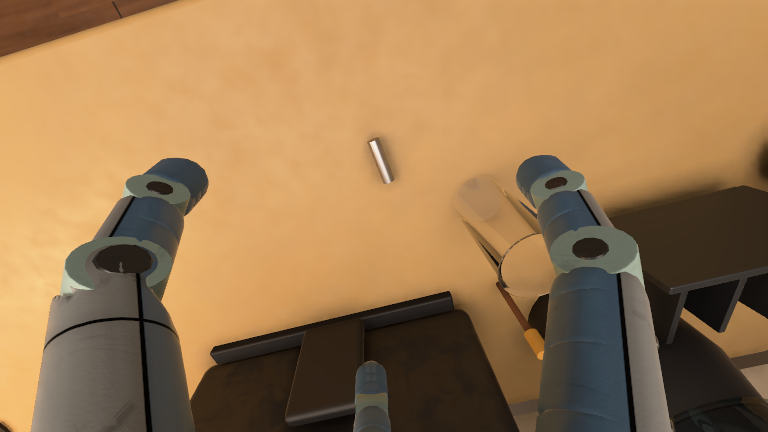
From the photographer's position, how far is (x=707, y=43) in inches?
12.60

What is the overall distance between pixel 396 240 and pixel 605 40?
0.340m

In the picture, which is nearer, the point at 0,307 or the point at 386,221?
the point at 386,221

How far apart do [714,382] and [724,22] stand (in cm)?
39.4

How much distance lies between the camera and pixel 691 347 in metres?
0.328

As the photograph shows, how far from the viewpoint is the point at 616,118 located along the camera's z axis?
13.85 inches

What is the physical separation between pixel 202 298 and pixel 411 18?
48.1 cm

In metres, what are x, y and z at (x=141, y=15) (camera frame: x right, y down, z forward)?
(-0.242, -0.200, 0.280)

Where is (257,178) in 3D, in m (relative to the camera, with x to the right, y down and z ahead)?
(-0.162, -0.048, 0.359)

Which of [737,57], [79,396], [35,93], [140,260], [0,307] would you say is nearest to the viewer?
[79,396]

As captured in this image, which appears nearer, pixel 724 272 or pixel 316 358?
pixel 724 272

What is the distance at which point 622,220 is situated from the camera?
376 millimetres

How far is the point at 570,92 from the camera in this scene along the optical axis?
1.099 feet

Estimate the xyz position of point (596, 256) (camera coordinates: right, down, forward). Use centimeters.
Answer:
(4.9, 0.9, 6.5)

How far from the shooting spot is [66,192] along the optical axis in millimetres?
352

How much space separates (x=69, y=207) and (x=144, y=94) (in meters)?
0.194

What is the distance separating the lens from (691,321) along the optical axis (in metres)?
0.530

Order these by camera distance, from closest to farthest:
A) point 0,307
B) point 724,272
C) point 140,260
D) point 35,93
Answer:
point 140,260, point 724,272, point 35,93, point 0,307

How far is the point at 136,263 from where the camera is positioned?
0.203 feet

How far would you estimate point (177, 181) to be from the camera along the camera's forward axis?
0.094 meters

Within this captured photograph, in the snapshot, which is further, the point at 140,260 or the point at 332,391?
the point at 332,391

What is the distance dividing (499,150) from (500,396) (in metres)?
0.298

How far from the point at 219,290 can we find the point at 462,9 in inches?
19.37
